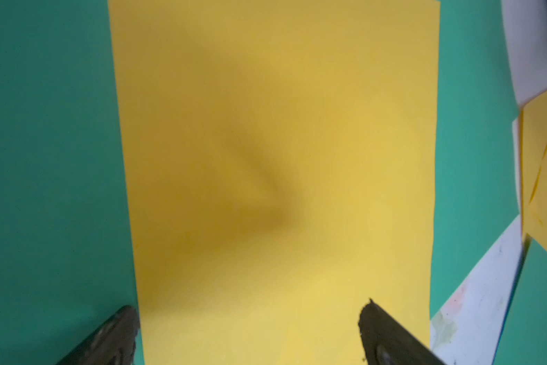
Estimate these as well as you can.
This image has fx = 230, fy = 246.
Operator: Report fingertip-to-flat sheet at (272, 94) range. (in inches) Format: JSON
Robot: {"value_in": 3.8}
